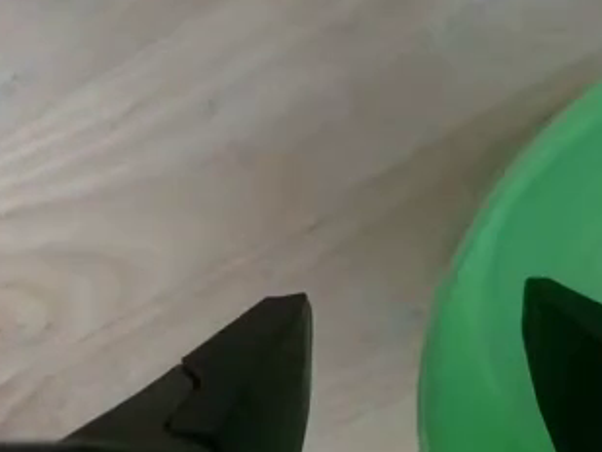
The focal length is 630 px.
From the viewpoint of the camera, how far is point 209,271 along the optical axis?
139 millimetres

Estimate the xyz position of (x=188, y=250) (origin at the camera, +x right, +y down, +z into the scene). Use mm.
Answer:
(-24, 5, 138)

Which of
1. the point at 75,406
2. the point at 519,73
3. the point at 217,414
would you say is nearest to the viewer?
the point at 217,414

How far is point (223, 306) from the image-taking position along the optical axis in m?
0.140

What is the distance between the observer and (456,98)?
0.415 ft

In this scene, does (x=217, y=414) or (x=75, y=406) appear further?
(x=75, y=406)

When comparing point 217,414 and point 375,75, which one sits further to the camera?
point 375,75

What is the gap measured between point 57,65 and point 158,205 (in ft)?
0.115

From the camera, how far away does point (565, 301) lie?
0.092m

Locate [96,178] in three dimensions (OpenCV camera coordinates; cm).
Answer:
(-4.3, -1.0, 13.6)

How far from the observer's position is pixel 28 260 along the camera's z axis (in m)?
0.141

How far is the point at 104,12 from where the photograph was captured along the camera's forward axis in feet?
0.420

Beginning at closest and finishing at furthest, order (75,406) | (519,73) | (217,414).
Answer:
(217,414) < (519,73) < (75,406)

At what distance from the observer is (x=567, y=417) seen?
8.7 centimetres

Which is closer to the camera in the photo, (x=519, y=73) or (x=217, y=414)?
(x=217, y=414)

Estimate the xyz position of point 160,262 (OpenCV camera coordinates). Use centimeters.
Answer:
(-3.0, 0.8, 13.9)

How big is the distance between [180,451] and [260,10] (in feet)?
0.306

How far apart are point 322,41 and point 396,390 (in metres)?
0.078

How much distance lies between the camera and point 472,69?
12.5 centimetres

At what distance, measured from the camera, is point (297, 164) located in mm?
132

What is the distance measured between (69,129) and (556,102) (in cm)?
10.1
